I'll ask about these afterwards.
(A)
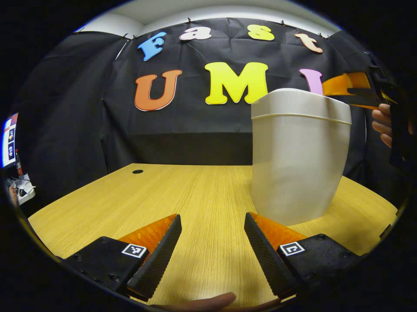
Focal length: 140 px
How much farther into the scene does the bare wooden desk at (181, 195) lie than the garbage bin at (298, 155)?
Roughly 199 mm
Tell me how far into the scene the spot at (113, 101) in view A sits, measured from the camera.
Roughly 662 mm
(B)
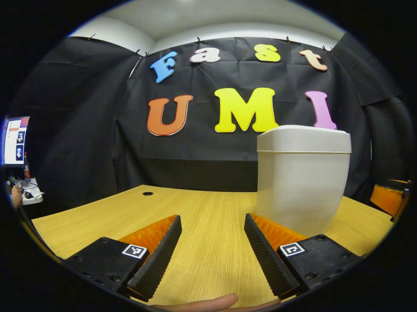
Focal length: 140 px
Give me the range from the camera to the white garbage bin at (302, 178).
Roughly 190 mm
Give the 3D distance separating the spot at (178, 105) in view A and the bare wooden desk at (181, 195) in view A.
Roughly 515 mm
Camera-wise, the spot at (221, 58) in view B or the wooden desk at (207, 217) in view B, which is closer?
The wooden desk at (207, 217) in view B
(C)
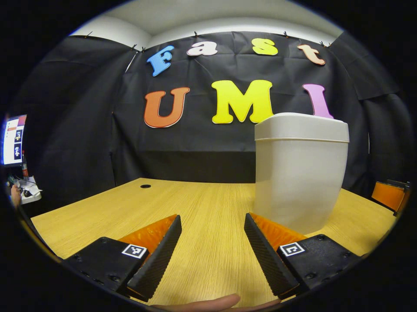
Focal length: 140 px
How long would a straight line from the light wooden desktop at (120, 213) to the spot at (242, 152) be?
Roughly 583 mm
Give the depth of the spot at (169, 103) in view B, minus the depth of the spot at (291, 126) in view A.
604 mm
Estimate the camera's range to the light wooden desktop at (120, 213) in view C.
Roughly 319 mm
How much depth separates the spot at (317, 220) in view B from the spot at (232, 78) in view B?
Roughly 495 mm
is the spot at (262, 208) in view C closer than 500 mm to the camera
Yes
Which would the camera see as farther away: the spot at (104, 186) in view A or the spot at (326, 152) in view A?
The spot at (104, 186) in view A
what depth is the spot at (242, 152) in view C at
Roughly 655 mm
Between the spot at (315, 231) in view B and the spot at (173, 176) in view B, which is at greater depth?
The spot at (173, 176) in view B
